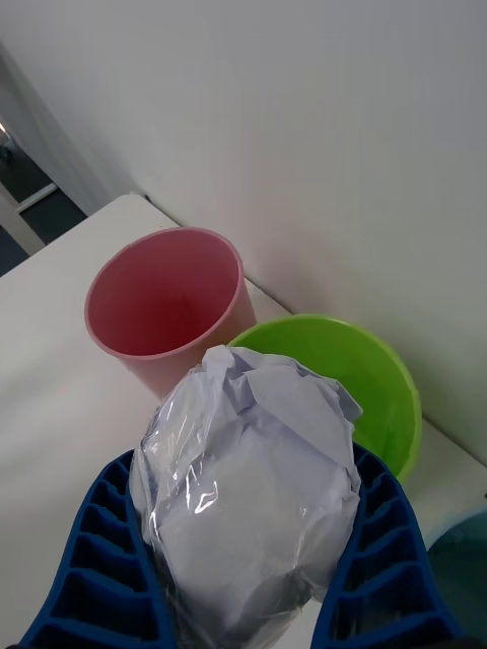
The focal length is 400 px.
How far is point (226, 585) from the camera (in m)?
0.087
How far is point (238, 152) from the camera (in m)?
0.458
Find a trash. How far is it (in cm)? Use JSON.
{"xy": [254, 486], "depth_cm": 9.4}
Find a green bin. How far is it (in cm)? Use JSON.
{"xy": [374, 379], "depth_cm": 35.1}
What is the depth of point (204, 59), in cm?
39.5
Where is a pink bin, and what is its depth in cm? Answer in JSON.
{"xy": [162, 298], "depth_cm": 51.3}
